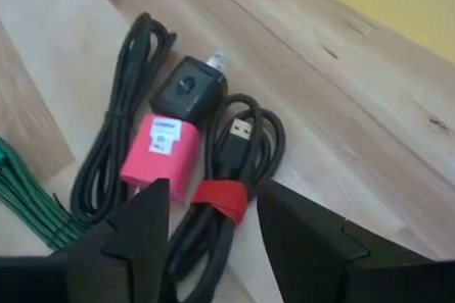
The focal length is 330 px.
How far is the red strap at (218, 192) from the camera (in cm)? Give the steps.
Real size ≈ 2.6 cm
Endpoints: (201, 184), (246, 207)
Size in pixels = √((246 - 201)² + (207 - 184)²) = 51 px
Distance = focal length · real size / size in pixels = 330 · 2.6 / 51 = 16.8 cm
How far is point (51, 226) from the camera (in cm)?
19.2
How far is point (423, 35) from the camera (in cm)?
21.4
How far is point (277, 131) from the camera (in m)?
0.195
